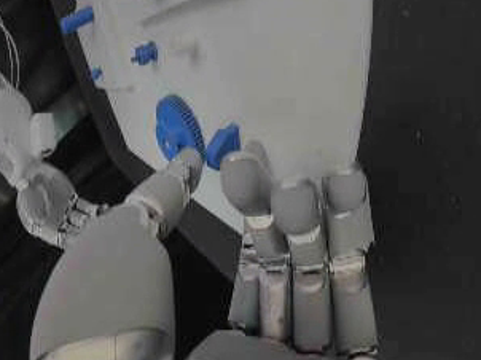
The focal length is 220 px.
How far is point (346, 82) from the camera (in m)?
0.077
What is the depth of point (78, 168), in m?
1.166
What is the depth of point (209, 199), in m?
0.234
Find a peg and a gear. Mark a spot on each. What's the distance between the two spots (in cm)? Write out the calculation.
Peg: at (222, 140), depth ≈ 13.3 cm
Gear: at (175, 125), depth ≈ 16.9 cm
Offset in the image plane ≈ 4.3 cm
Depth offset = 16.9 - 13.3 = 3.6 cm
Straight-line distance = √(offset in the image plane² + depth offset²) = √(4.3² + 3.6²) = 5.6 cm
